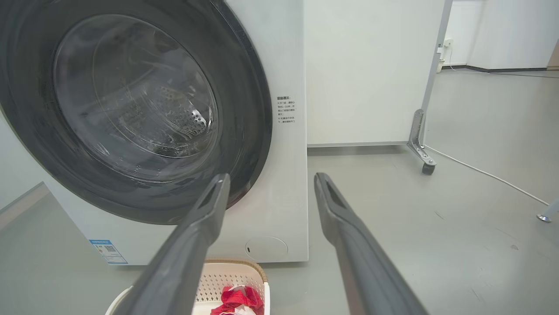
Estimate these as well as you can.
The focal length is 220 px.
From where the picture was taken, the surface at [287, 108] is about 382mm away.
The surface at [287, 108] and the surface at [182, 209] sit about 308mm from each other.
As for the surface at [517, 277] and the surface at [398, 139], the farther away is the surface at [398, 139].
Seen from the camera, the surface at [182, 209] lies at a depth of 465mm.
